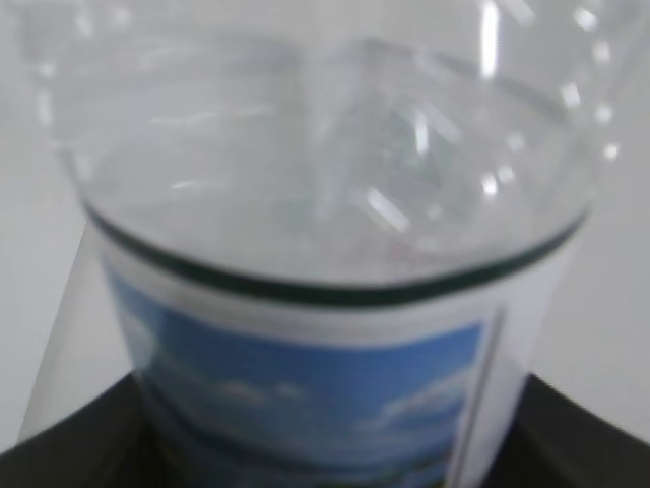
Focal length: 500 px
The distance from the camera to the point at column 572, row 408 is 0.079 meters.
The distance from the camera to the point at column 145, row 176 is 0.283 meters.
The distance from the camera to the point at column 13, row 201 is 0.398 meters.
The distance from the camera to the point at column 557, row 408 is 0.078 meters.
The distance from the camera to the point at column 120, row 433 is 0.070 meters.
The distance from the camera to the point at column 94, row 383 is 0.390 meters.
